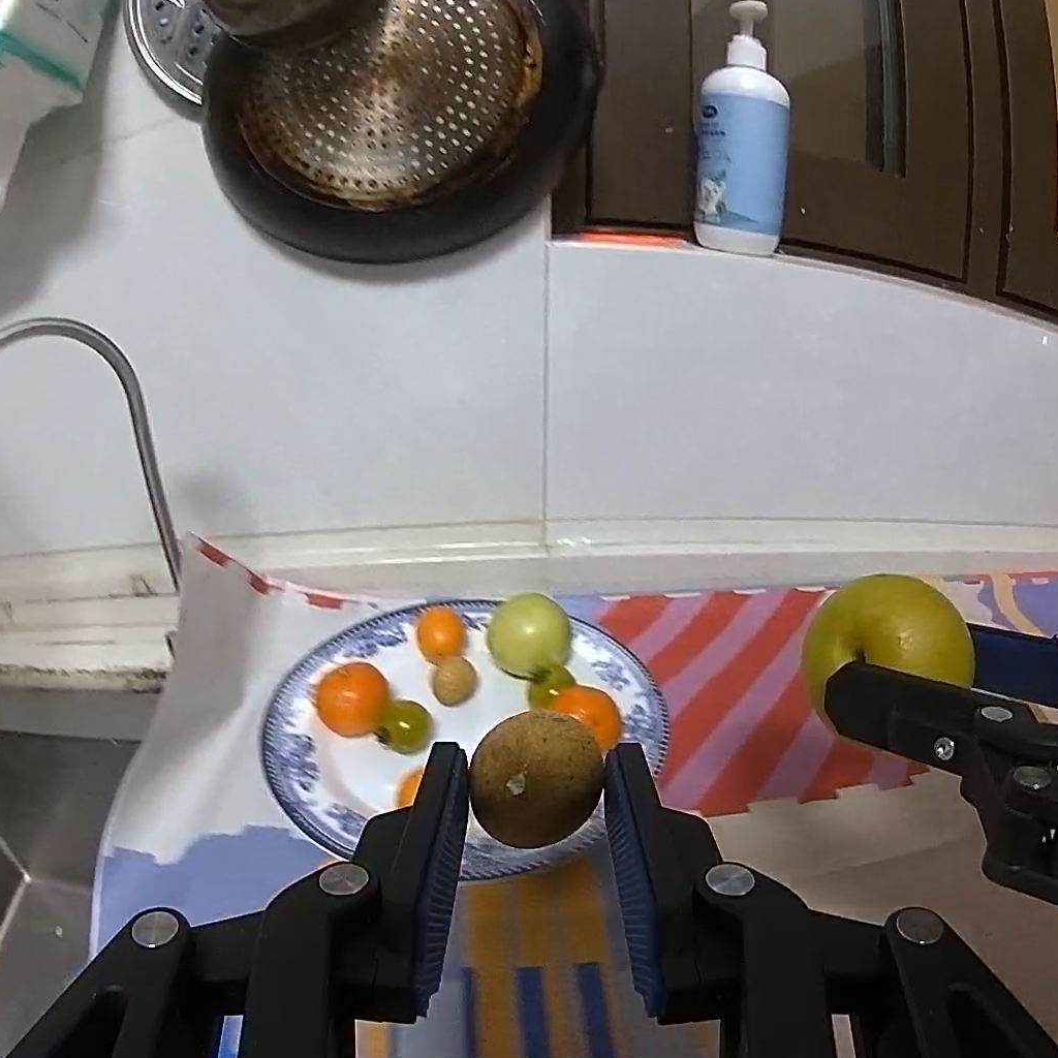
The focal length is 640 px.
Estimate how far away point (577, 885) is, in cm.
25.6
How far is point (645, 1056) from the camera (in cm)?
18.6
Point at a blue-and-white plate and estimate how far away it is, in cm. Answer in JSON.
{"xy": [327, 781], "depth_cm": 29.6}
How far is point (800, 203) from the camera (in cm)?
37.8
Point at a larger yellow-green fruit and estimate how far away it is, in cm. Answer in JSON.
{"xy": [895, 622], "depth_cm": 14.4}
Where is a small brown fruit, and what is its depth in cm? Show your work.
Position in the image: (533, 776)
Edges: (536, 711), (536, 847)
Span in pixels = 847 - 711 = 136 px
True span ≈ 2.7 cm
Depth = focal length * true span / span in pixels = 640 * 2.7 / 136 = 12.7 cm
